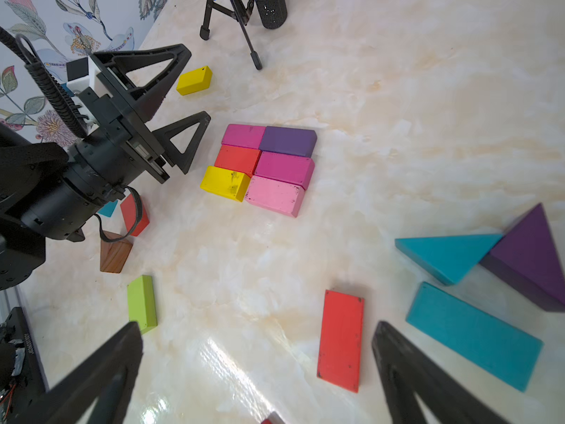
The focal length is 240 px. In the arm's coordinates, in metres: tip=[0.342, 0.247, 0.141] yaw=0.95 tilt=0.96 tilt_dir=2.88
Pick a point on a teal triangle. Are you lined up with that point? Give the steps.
Teal triangle: pixel (446, 257)
Spot straight below the gripper: (321, 327)
Gap right in the image ≈ 0.089 m
Gap up in the image ≈ 0.041 m
Image right, in the arm's axes = (cos(yaw), sin(yaw)) = (cos(0.95), sin(0.95)) = (0.582, 0.813)
Image up, in the arm's axes = (-sin(yaw), cos(yaw)) = (-0.813, 0.582)
Move = gap right · image right + gap up · image up = 0.089 · (0.582, 0.813) + 0.041 · (-0.813, 0.582) = (0.018, 0.096) m
Target = tip + move = (0.342, 0.247) + (0.018, 0.096) = (0.360, 0.343) m
Distance to move = √(0.018² + 0.096²) = 0.098 m
Lined up (within 0.02 m)? 0.098 ≥ 0.02, so no
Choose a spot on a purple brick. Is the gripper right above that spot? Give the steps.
Purple brick: pixel (281, 140)
Spot straight below the gripper: (321, 327)
Gap right in the image ≈ -0.026 m
Gap up in the image ≈ 0.176 m
Image right, in the arm's axes = (cos(yaw), sin(yaw)) = (cos(0.95), sin(0.95)) = (0.582, 0.813)
Image up, in the arm's axes = (-sin(yaw), cos(yaw)) = (-0.813, 0.582)
Move = gap right · image right + gap up · image up = -0.026 · (0.582, 0.813) + 0.176 · (-0.813, 0.582) = (-0.158, 0.081) m
Target = tip + move = (0.342, 0.247) + (-0.158, 0.081) = (0.184, 0.328) m
Distance to move = √((-0.158)² + 0.081²) = 0.178 m
Lined up (within 0.02 m)? 0.178 ≥ 0.02, so no
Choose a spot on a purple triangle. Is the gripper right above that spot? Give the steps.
Purple triangle: pixel (522, 259)
Spot straight below the gripper: (321, 327)
Gap right in the image ≈ 0.124 m
Gap up in the image ≈ 0.036 m
Image right, in the arm's axes = (cos(yaw), sin(yaw)) = (cos(0.95), sin(0.95)) = (0.582, 0.813)
Image up, in the arm's axes = (-sin(yaw), cos(yaw)) = (-0.813, 0.582)
Move = gap right · image right + gap up · image up = 0.124 · (0.582, 0.813) + 0.036 · (-0.813, 0.582) = (0.043, 0.122) m
Target = tip + move = (0.342, 0.247) + (0.043, 0.122) = (0.385, 0.369) m
Distance to move = √(0.043² + 0.122²) = 0.129 m
Lined up (within 0.02 m)? 0.129 ≥ 0.02, so no
